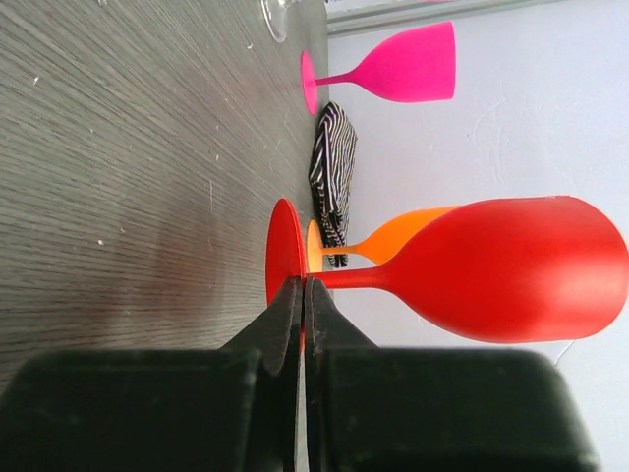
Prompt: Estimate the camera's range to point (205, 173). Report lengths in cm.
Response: Roughly 20.5 centimeters from the viewpoint.

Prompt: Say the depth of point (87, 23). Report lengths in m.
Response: 0.128 meters or so.

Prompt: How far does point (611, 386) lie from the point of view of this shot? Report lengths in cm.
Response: 51.2 centimeters, roughly.

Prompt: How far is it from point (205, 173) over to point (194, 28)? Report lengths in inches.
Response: Estimated: 3.0 inches.

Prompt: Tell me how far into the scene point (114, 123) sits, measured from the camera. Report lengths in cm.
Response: It's about 13.9 centimeters away.

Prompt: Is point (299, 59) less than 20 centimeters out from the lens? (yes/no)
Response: No.

